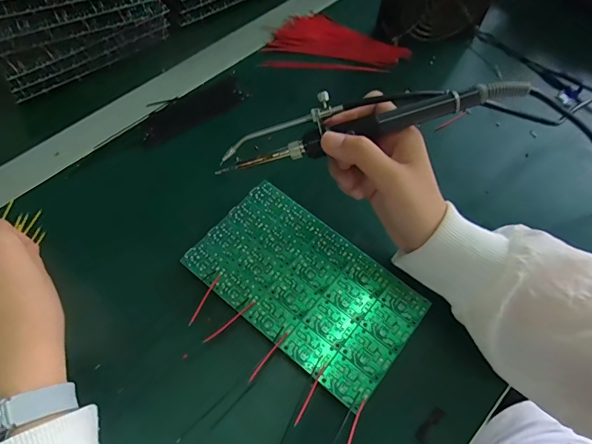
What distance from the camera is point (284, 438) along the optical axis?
0.284 m

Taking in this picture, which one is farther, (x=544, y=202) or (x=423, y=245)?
(x=544, y=202)

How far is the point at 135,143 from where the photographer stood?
39.2cm

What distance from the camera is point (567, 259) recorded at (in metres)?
0.268

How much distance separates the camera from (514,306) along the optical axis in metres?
0.269

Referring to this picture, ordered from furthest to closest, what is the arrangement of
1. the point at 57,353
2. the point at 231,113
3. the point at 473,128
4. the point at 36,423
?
the point at 473,128 → the point at 231,113 → the point at 57,353 → the point at 36,423

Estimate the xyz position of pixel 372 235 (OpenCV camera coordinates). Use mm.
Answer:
(67, 12, 357)

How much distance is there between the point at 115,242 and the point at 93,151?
0.320ft

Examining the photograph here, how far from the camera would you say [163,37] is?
1.523 feet

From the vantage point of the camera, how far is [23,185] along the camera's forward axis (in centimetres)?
36.6

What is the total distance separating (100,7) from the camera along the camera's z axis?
1.289 ft

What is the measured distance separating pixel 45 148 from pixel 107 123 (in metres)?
0.063

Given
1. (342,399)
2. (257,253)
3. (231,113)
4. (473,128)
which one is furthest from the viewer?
(473,128)

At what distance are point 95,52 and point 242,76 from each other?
154mm

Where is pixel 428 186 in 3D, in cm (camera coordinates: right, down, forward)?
(8.9, -2.4, 27.0)

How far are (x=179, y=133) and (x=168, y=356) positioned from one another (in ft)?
0.714

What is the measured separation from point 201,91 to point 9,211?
211 mm

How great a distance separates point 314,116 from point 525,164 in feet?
1.035

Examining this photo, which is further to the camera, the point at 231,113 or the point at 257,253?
the point at 231,113

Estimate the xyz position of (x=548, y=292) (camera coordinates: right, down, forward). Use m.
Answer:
(0.168, 0.047, 0.270)

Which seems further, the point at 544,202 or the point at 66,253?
the point at 544,202

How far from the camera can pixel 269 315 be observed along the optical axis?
0.305m

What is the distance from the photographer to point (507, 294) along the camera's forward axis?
0.265 metres
